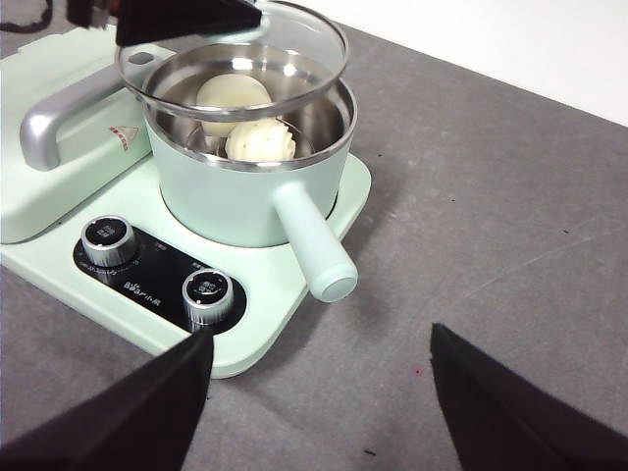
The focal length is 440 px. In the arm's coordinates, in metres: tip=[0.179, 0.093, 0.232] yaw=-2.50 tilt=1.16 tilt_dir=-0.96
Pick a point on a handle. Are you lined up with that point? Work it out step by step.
Handle: at (312, 246)
Spot straight below the gripper: below the picture
Gap right in the picture ~ 0.001 m
Gap up in the picture ~ 0.120 m
Picture right, in the arm's axes = (cos(yaw), sin(yaw)) = (cos(-2.50), sin(-2.50)) = (-0.801, -0.598)
Picture up, in the arm's axes = (-sin(yaw), cos(yaw)) = (0.598, -0.801)
Move = gap right * picture right + gap up * picture up = 0.001 * (-0.801, -0.598) + 0.120 * (0.598, -0.801) = (0.071, -0.097) m
Target = tip + move = (0.179, 0.093) + (0.071, -0.097) = (0.250, -0.004) m
Distance to move = sqrt(0.071**2 + (-0.097)**2) = 0.120 m
Lined up (within 0.02 m)? 0.120 >= 0.02, so no
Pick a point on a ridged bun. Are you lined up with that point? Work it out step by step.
Ridged bun: at (260, 142)
Spot straight below the gripper: below the picture
Gap right in the picture ~ -0.041 m
Gap up in the picture ~ 0.216 m
Picture right, in the arm's axes = (cos(yaw), sin(yaw)) = (cos(-2.50), sin(-2.50)) = (-0.801, -0.598)
Picture up, in the arm's axes = (-sin(yaw), cos(yaw)) = (0.598, -0.801)
Move = gap right * picture right + gap up * picture up = -0.041 * (-0.801, -0.598) + 0.216 * (0.598, -0.801) = (0.162, -0.148) m
Target = tip + move = (0.179, 0.093) + (0.162, -0.148) = (0.341, -0.055) m
Distance to move = sqrt(0.162**2 + (-0.148)**2) = 0.219 m
Lined up (within 0.02 m)? 0.219 >= 0.02, so no
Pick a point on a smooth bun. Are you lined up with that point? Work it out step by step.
Smooth bun: at (234, 93)
Spot straight below the gripper: below the picture
Gap right in the picture ~ -0.066 m
Gap up in the picture ~ 0.264 m
Picture right, in the arm's axes = (cos(yaw), sin(yaw)) = (cos(-2.50), sin(-2.50)) = (-0.801, -0.598)
Picture up, in the arm's axes = (-sin(yaw), cos(yaw)) = (0.598, -0.801)
Move = gap right * picture right + gap up * picture up = -0.066 * (-0.801, -0.598) + 0.264 * (0.598, -0.801) = (0.211, -0.172) m
Target = tip + move = (0.179, 0.093) + (0.211, -0.172) = (0.390, -0.079) m
Distance to move = sqrt(0.211**2 + (-0.172)**2) = 0.272 m
Lined up (within 0.02 m)? 0.272 >= 0.02, so no
